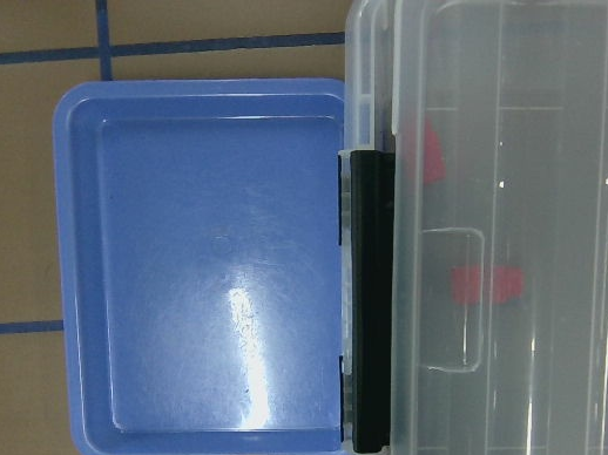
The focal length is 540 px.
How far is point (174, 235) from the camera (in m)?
0.49
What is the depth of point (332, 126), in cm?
47.8
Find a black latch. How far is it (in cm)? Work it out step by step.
Pixel: (371, 299)
Edges: (372, 150), (372, 452)
Apparent size = 452 - 150 = 302 px
Actual size ≈ 17.6 cm
Distance from the camera = focal length · actual size / apparent size = 540 · 17.6 / 302 = 31.5 cm
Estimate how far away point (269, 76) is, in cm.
47.7
